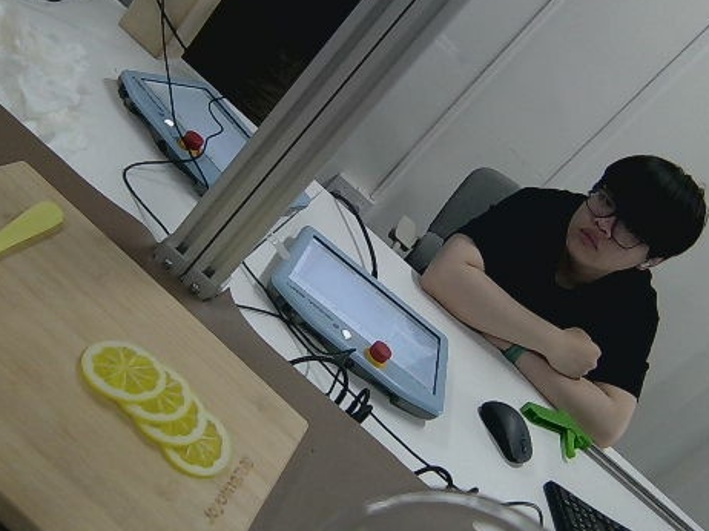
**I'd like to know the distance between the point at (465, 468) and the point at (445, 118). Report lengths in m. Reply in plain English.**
Straight line: 1.68 m.

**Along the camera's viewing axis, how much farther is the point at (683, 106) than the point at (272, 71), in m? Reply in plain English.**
The gap is 0.68 m.

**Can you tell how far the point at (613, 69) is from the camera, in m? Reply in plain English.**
2.27 m or so.

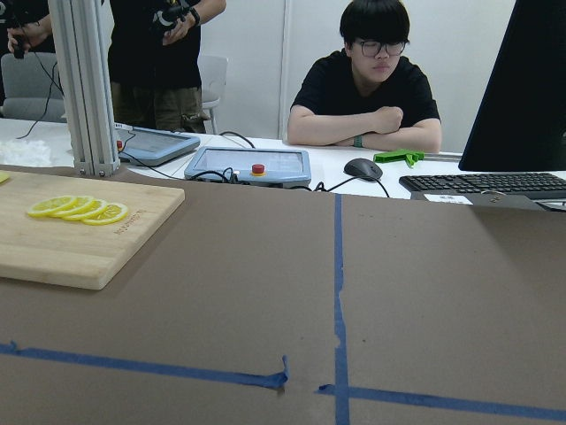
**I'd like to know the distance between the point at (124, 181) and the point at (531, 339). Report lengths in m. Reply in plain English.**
Straight line: 0.55 m.

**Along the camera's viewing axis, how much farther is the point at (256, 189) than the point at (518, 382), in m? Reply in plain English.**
The gap is 0.28 m.

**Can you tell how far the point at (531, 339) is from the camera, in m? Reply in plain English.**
0.38 m or so.

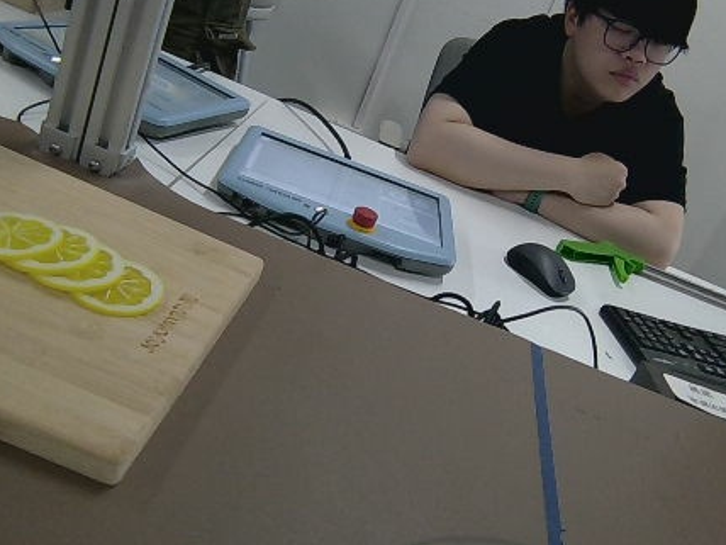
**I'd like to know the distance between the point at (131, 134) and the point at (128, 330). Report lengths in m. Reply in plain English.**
Straight line: 0.22 m.

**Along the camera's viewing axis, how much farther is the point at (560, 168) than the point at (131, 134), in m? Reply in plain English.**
The gap is 0.64 m.

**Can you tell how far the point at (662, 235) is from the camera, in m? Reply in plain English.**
1.26 m or so.

